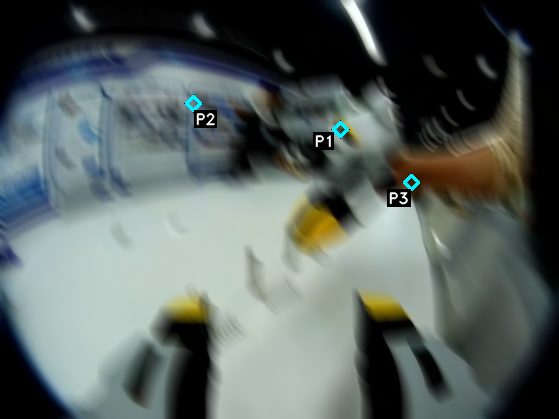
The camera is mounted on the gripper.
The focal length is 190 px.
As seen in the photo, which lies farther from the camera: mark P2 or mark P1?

Mark P2.

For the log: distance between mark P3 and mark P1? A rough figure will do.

12 centimetres.

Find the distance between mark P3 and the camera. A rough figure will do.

20 centimetres.

